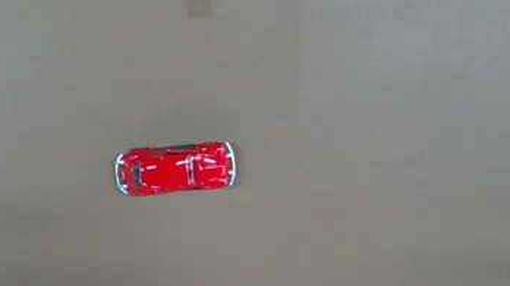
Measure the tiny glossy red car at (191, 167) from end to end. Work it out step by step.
Actual size ~ 11.9 cm
Edge pixels: (115, 174), (234, 164)
Apparent size = sqrt((234 - 115)**2 + (174 - 164)**2) = 119 px
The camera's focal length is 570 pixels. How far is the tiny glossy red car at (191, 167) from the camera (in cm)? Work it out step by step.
Distance = focal length * actual size / apparent size = 570 * 11.9 / 119 = 57.0 cm
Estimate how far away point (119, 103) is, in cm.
55.9
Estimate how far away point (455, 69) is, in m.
0.54
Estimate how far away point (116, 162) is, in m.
0.57
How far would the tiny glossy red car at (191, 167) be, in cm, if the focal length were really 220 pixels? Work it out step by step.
Distance = focal length * actual size / apparent size = 220 * 11.9 / 119 = 22.0 cm
